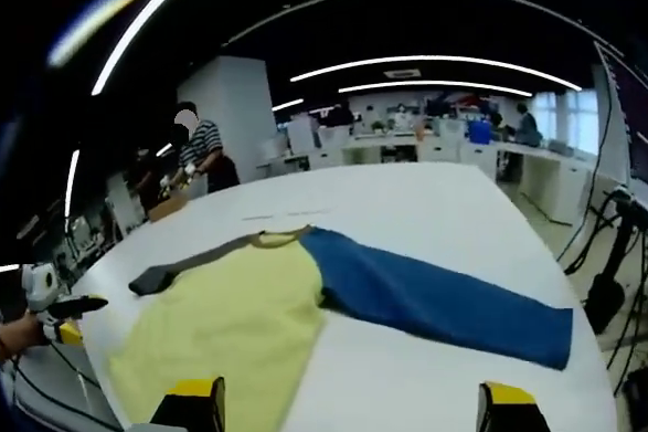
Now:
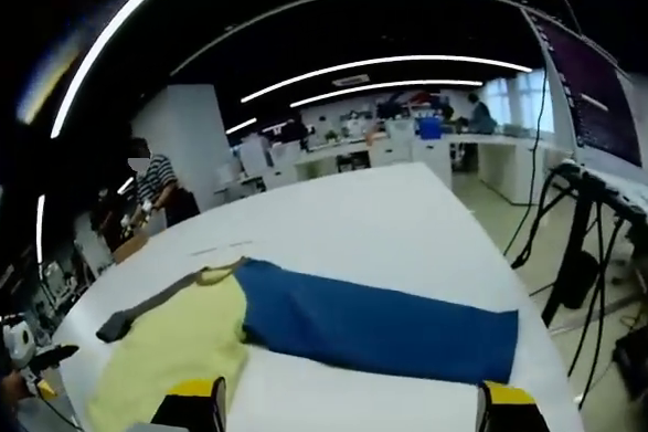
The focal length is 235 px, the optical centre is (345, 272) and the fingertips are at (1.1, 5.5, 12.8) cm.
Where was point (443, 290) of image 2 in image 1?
[504, 281]
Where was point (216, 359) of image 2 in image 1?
[286, 322]
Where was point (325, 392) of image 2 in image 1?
[414, 361]
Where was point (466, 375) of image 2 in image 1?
[534, 356]
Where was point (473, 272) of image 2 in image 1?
[532, 270]
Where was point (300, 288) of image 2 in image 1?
[376, 261]
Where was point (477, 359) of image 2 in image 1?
[540, 345]
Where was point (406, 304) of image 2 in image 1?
[477, 289]
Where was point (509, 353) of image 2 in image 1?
[566, 344]
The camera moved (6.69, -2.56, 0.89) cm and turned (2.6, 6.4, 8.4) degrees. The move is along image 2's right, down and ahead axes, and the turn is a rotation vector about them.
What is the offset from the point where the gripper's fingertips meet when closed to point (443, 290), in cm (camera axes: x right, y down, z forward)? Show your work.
In image 1: (504, 281)
Lens distortion: too large to triangulate
Estimated depth: about 27.0 cm
Right of the camera: about 11.9 cm
Down from the camera: about 2.2 cm
From the fingertips = (right, down, depth) - fingertips = (11.9, 2.2, 27.0) - (1.1, 5.5, 12.8) = (10.8, -3.3, 14.2) cm
Between the fingers? no
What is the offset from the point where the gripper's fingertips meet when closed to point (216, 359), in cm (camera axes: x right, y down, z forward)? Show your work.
In image 1: (286, 322)
Lens distortion: too large to triangulate
Estimated depth: about 22.9 cm
Right of the camera: about -15.0 cm
Down from the camera: about 10.1 cm
From the fingertips = (right, down, depth) - fingertips = (-15.0, 10.1, 22.9) - (1.1, 5.5, 12.8) = (-16.1, 4.6, 10.1) cm
Between the fingers? no
